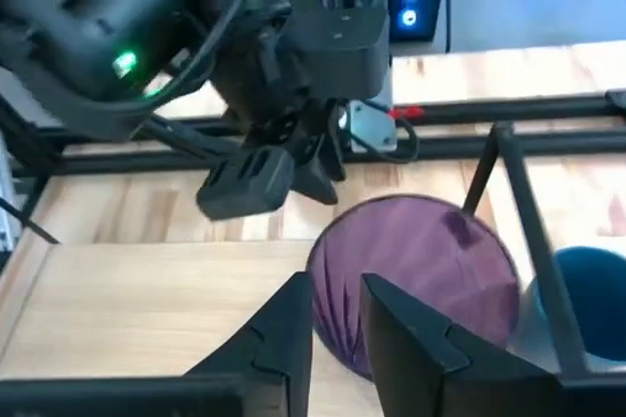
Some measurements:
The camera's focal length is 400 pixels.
is the blue cup left of the jaws No.
The blue cup is how far from the camera? 28.3 cm.
